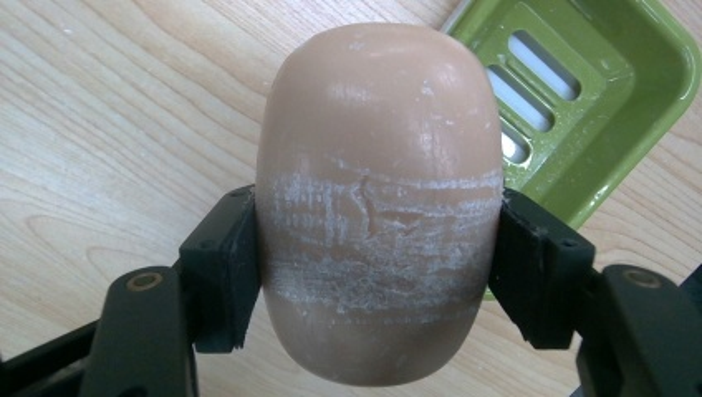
**depth check: the point at (x=436, y=164) vs the point at (x=108, y=252), which is farther**
point at (x=108, y=252)

**Between the point at (x=423, y=76) and the point at (x=669, y=105), how far is it? Use centimetres. No need to be exact. Number only.**
14

**For the point at (x=423, y=76) and the point at (x=669, y=105), which is farther from the camera?**
point at (x=669, y=105)

**Quick one: the point at (x=567, y=311) nearer the lens than the point at (x=532, y=40)?**
yes

